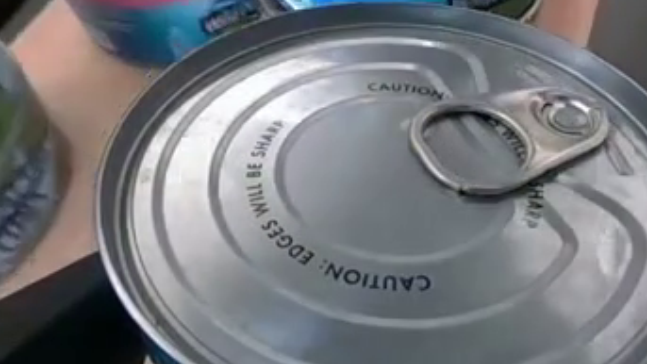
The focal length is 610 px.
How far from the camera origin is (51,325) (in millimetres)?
73

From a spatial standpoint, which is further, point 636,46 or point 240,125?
point 636,46

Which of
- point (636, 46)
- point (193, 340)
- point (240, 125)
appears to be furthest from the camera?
point (636, 46)

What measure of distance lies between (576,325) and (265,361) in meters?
0.04

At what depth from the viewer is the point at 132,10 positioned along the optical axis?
0.643ft

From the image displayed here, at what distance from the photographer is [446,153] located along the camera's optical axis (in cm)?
8.6

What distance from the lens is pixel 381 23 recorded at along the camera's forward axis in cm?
10.4

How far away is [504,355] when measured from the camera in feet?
0.23

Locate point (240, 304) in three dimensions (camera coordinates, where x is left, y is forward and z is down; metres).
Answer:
(0.010, 0.073, 0.014)

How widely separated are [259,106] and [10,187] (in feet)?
0.35

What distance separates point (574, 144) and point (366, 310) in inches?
1.55

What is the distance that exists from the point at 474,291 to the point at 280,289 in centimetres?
2.3

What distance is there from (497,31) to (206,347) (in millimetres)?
69

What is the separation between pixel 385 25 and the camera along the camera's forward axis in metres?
0.10

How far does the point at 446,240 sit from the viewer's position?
0.257 feet

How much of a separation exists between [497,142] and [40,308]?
0.211 feet

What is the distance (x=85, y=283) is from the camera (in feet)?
0.28

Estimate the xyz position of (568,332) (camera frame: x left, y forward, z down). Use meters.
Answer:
(-0.028, 0.071, 0.017)

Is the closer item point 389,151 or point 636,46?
point 389,151

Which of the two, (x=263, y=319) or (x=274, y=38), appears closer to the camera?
(x=263, y=319)

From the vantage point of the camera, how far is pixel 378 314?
7.2cm

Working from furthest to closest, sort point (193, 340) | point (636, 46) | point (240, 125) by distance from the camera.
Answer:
point (636, 46) > point (240, 125) > point (193, 340)

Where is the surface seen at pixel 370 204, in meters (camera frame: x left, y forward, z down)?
(-0.006, 0.082, 0.003)
